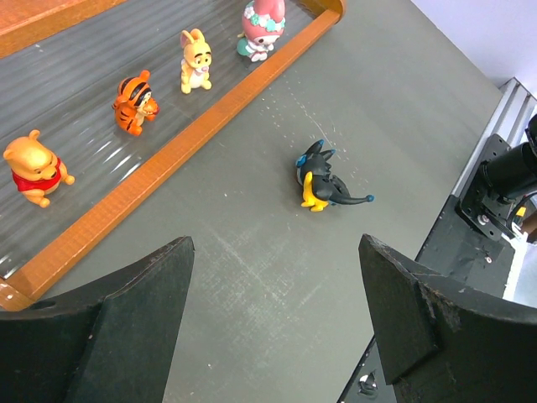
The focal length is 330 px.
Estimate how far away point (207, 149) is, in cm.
31.6
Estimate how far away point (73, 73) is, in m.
0.288
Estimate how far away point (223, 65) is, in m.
0.358
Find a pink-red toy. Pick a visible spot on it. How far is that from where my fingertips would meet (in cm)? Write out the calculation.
Where the fingertips would meet: pixel (274, 244), depth ~ 14.9 cm
Pink-red toy: pixel (263, 16), depth ~ 31.2 cm
Forward = object depth - fingertip depth = 31.2 - 14.9 = 16.3 cm
Right of the fingertips ~ -0.9 cm
Down from the fingertips ~ -19.7 cm
Straight-line distance = sqrt(forward**2 + right**2 + down**2) = sqrt(16.3**2 + (-0.9)**2 + (-19.7)**2) = 25.6 cm
